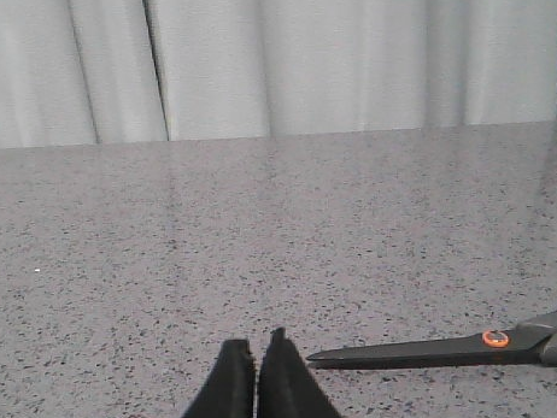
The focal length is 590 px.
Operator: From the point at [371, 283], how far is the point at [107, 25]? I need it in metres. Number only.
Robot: 0.380
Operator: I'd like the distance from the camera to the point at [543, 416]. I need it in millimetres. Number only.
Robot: 233
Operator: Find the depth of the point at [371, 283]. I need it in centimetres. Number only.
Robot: 32.8
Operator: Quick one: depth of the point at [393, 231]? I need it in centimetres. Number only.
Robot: 38.9
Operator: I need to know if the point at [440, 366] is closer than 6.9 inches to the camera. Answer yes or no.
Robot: no
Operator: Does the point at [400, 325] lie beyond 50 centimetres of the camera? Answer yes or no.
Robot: no
